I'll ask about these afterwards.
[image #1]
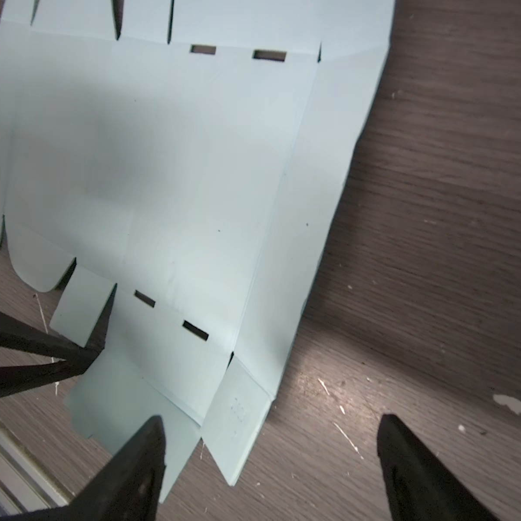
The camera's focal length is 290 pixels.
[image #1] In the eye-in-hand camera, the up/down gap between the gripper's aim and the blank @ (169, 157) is 6.1 cm up.
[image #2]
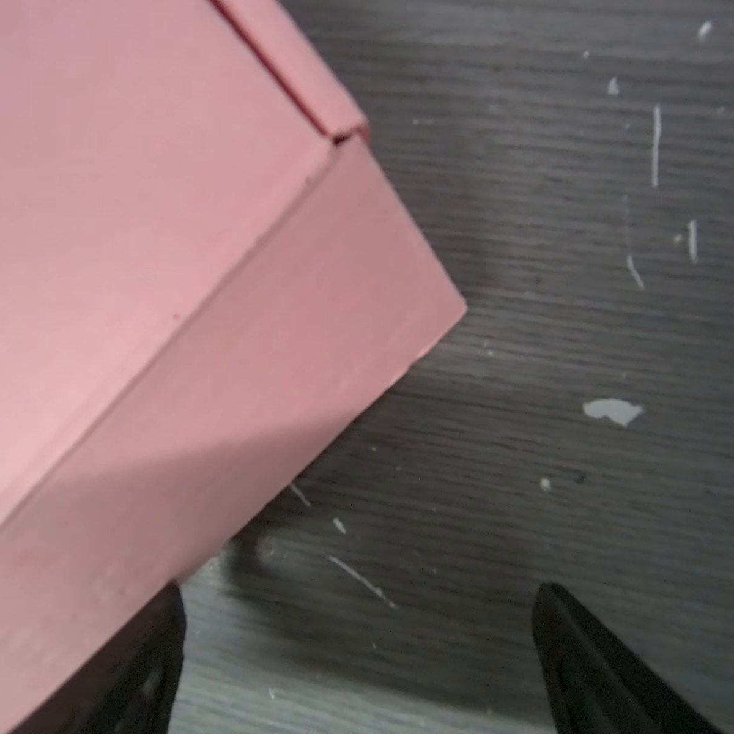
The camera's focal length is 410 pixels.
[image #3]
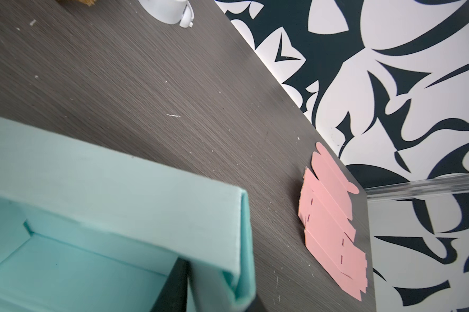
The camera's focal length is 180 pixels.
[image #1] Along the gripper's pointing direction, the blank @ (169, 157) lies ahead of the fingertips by 12.6 cm.
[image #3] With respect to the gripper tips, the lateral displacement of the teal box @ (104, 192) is 4.9 cm left.
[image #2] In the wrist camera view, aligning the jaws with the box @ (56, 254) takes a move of 4.2 cm left and 7.5 cm up.
